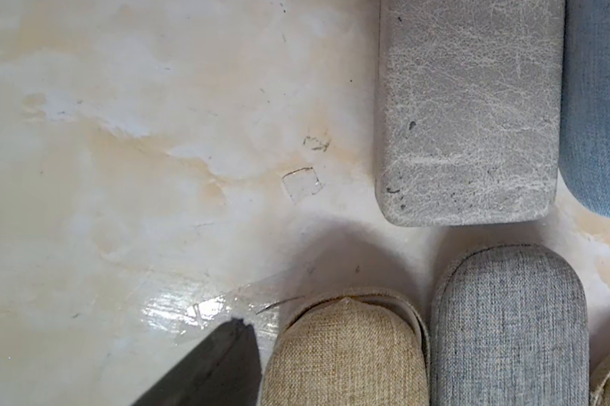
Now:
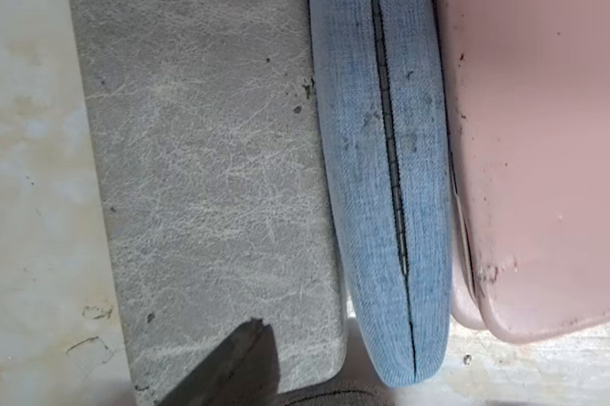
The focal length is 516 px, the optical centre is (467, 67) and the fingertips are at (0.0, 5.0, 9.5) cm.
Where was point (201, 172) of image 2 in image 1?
[473, 1]
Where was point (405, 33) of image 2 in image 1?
out of view
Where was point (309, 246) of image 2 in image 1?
[546, 87]
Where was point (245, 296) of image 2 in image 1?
[490, 122]
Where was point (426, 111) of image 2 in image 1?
out of view
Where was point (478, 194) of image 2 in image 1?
out of view
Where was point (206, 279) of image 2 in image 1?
[461, 100]
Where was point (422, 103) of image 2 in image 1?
out of view
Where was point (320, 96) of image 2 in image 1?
out of view
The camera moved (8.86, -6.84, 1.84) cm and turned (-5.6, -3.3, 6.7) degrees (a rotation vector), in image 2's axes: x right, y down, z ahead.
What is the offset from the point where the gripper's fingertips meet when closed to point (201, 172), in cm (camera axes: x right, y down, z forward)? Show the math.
Same point in image 1: (473, 1)
Lens distortion: small
Without the rotation = (473, 1) rotated by (5.6, 3.3, -6.7) degrees = (492, -53)
Parallax in x = 492 - 201 = 291 px
Pixels from centre = 492 - 467 = 25 px
Depth = (focal length * move right - pixels from centre * move ahead) / parallax = (516 * 8.86 - 25 * 1.84) / 291 = (4571.76 - 46) / 291 = 4525.76 / 291 = 15.6 cm
Right of the camera ≈ -8.1 cm
Down from the camera ≈ 3.0 cm
From the fingertips = (right, down, depth) - fingertips = (-8.1, 3.0, 15.6) - (0.0, 5.0, 9.5) = (-8.1, -2.0, 6.1) cm
Between the fingers? no
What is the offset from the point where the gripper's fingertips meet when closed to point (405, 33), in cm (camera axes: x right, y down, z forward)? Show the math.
Same point in image 1: out of view, so can't triangulate
Depth ≈ 13.9 cm
Right of the camera = (x - centre x) * depth / focal length = (405 - 467) * 13.9 / 516 = -1.7 cm
Down from the camera = (y - centre y) * depth / focal length = (33 - 67) * 13.9 / 516 = -0.9 cm
From the fingertips = (right, down, depth) - fingertips = (-1.7, -0.9, 13.9) - (0.0, 5.0, 9.5) = (-1.7, -5.9, 4.4) cm
Between the fingers? no
